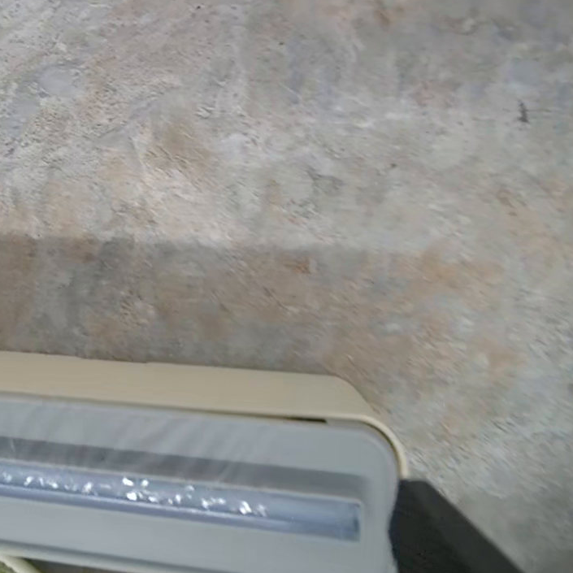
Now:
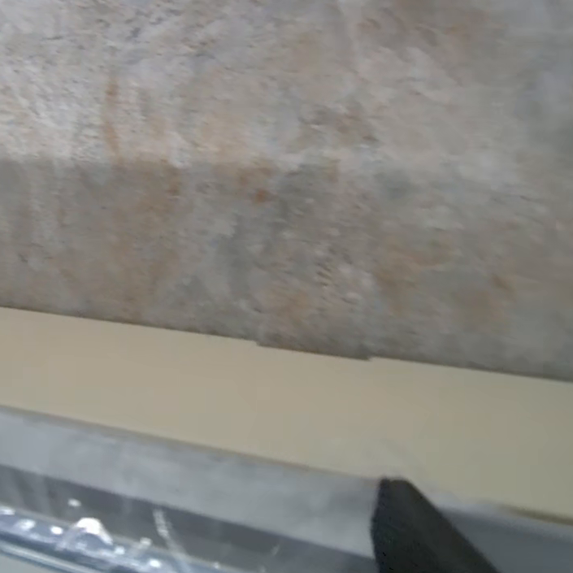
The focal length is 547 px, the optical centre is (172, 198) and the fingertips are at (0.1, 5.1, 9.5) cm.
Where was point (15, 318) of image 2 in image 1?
out of view
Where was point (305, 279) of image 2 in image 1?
[114, 312]
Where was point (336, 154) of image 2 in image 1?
[132, 230]
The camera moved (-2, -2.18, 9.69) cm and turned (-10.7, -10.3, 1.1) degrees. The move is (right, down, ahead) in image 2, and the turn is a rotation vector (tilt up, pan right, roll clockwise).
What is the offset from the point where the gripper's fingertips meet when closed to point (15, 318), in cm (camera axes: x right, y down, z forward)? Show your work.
Same point in image 1: out of view, so can't triangulate
Depth ~ 17.8 cm
Right of the camera ~ -5.1 cm
Down from the camera ~ 3.6 cm
Offset = (right, down, depth) - fingertips = (-5.1, 3.6, 17.8) - (0.1, 5.1, 9.5) = (-5.2, -1.5, 8.3) cm
Between the fingers? no
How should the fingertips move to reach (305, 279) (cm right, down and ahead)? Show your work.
Same point in image 1: (114, 312)
Lens distortion: small
Without the rotation = (114, 312) rotated by (10.7, 10.3, -1.1) degrees = (214, 208)
Disparity in x = 214 - 305 = -91 px
Pixels from centre = 214 - 172 = 42 px
Depth = (focal length * move right - pixels from centre * move ahead) / disparity = (547 * (-2) - 42 * 9.69) / (-91) = (-1094 - 406.98) / (-91) = -1500.98 / (-91) = 16.5 cm
Right of the camera = (x - centre x) * depth / focal length = (305 - 172) * 16.5 / 547 = 4.0 cm
Down from the camera = (y - centre y) * depth / focal length = (279 - 198) * 16.5 / 547 = 2.4 cm
Offset = (right, down, depth) - fingertips = (4.0, 2.4, 16.5) - (0.1, 5.1, 9.5) = (3.9, -2.7, 7.0) cm
Between the fingers? no
